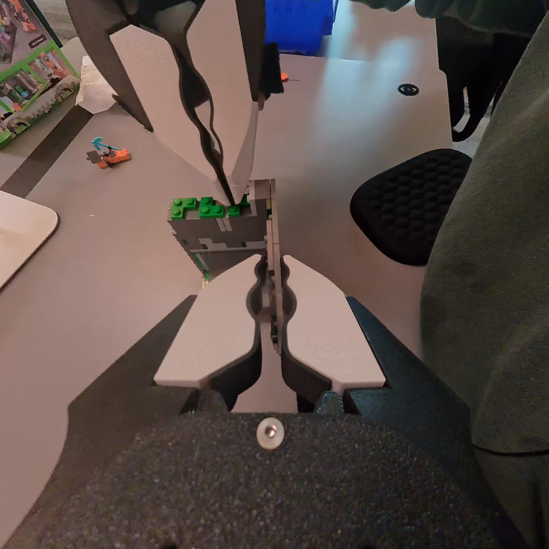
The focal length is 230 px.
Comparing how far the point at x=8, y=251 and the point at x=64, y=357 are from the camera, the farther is the point at x=8, y=251.
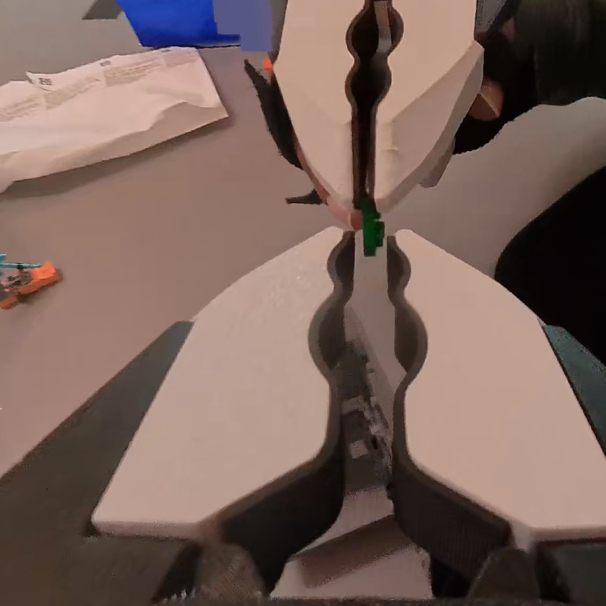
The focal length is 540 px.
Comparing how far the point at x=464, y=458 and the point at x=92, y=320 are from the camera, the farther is the point at x=92, y=320.
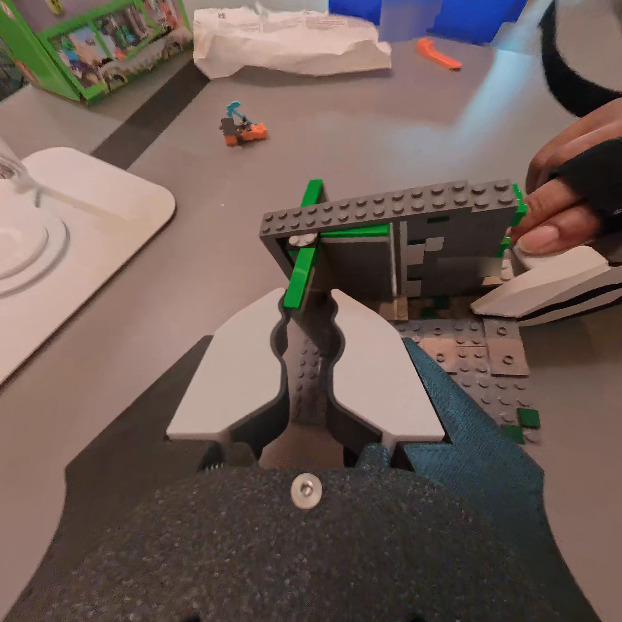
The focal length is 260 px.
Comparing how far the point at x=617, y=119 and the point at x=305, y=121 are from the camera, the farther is the point at x=305, y=121.
